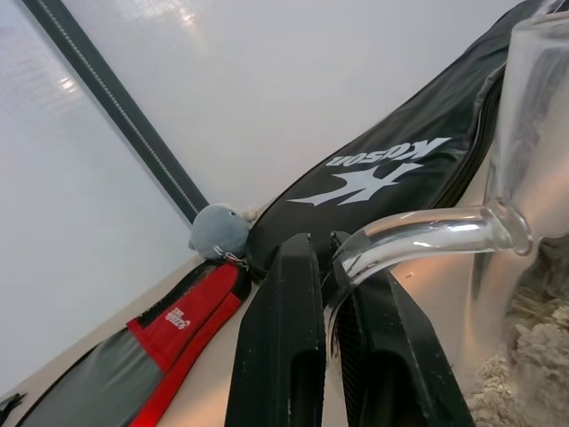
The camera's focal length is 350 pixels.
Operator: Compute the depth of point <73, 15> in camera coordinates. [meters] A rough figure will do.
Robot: 0.60
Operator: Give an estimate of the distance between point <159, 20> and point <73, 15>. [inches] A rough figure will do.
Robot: 6
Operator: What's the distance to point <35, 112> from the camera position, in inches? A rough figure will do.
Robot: 24
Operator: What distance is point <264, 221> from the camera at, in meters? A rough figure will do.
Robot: 0.43
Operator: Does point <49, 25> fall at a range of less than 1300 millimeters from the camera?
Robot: Yes
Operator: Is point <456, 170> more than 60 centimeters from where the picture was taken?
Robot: No
